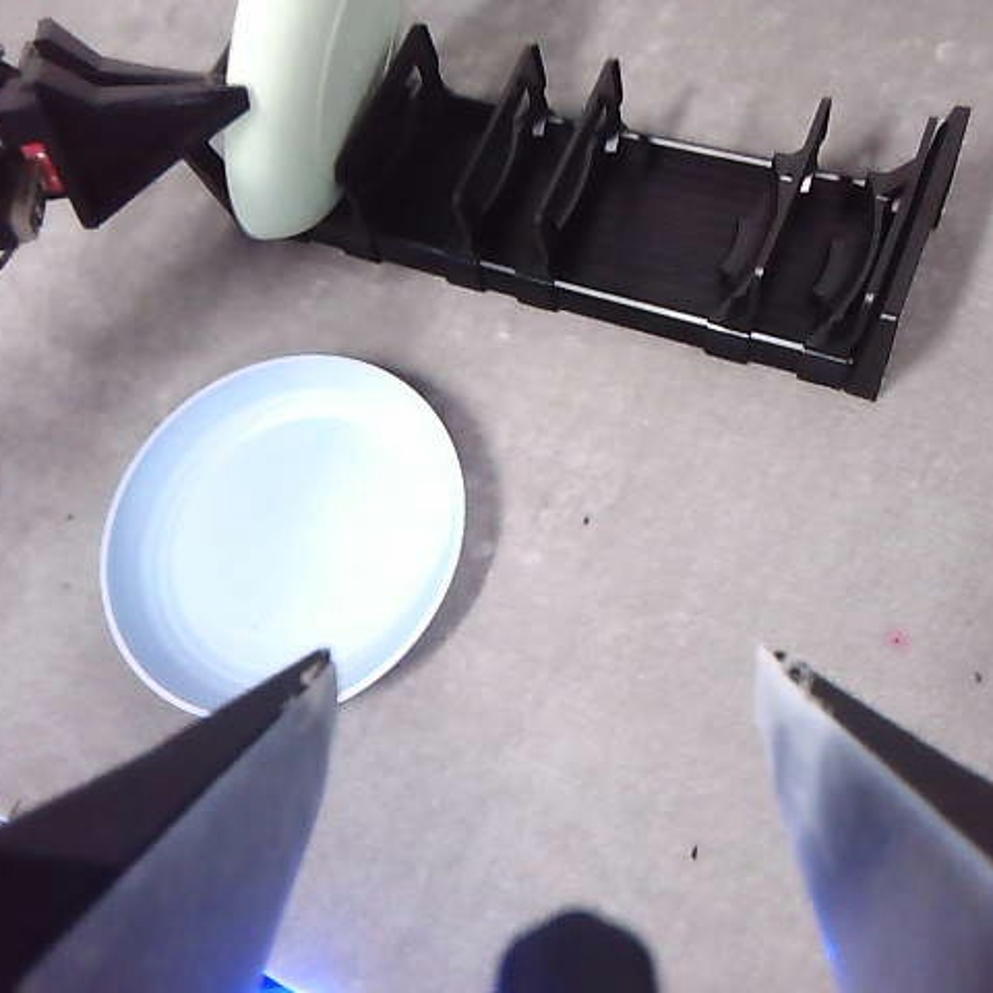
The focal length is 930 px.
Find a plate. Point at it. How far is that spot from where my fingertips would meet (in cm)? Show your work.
Where the fingertips would meet: pixel (563, 673), depth ≈ 13.4 cm
Plate: pixel (288, 516), depth ≈ 51.2 cm
Forward = object depth − fingertip depth = 51.2 − 13.4 = 37.8 cm
Right of the fingertips ≈ -15.1 cm
Down from the fingertips ≈ -1.3 cm
Straight-line distance = √(forward² + right² + down²) = √(37.8² + (-15.1)² + (-1.3)²) = 40.7 cm
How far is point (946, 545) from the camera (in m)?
0.443
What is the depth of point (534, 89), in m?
0.513
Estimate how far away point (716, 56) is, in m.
0.567
